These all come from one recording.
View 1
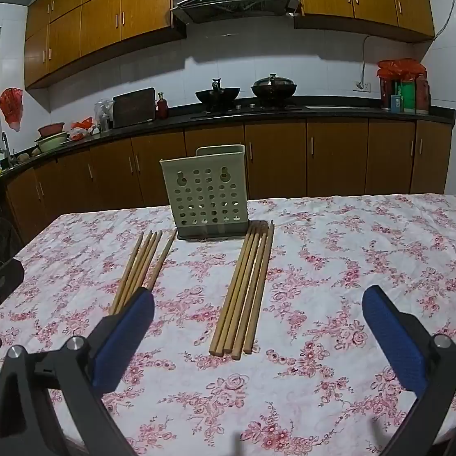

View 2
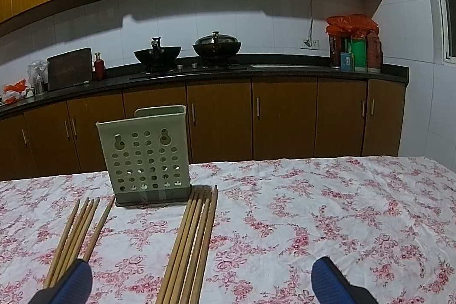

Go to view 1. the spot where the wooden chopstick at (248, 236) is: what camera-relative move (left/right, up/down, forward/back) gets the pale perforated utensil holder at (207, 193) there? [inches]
2.5 to the right / 2.7 down / 0.8 forward
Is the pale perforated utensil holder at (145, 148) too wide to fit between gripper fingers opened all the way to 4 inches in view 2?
yes
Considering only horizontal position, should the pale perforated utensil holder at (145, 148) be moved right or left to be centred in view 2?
right
